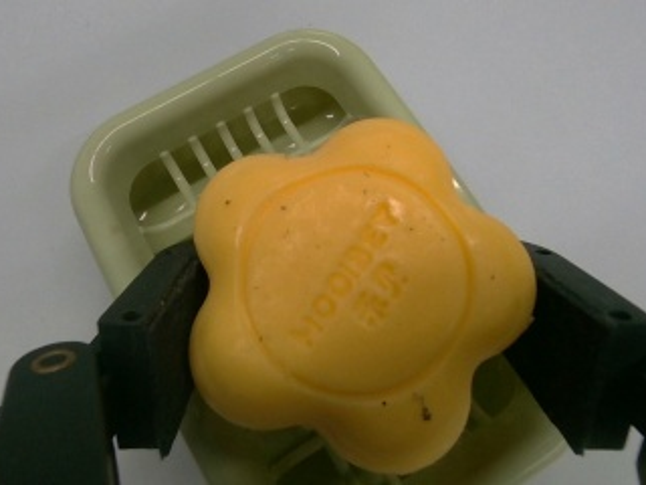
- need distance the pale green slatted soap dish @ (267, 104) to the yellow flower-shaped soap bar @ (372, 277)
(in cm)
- 7.6 cm
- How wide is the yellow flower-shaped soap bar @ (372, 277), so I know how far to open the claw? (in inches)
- 2.2 in
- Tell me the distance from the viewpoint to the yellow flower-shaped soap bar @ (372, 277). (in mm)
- 66 mm
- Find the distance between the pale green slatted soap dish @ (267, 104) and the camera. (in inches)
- 4.9 in
